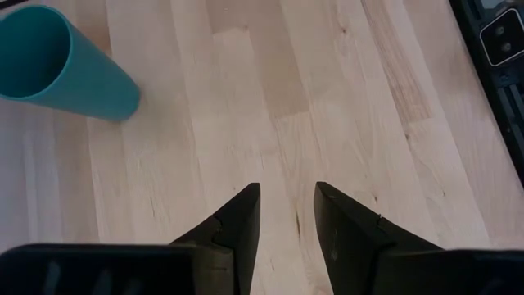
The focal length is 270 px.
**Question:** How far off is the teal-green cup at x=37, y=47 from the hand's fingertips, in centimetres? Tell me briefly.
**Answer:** My estimate: 30.0 cm.

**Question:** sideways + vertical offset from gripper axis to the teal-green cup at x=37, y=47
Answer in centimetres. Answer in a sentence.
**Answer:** Shift 23.3 cm to the left and 6.2 cm up.

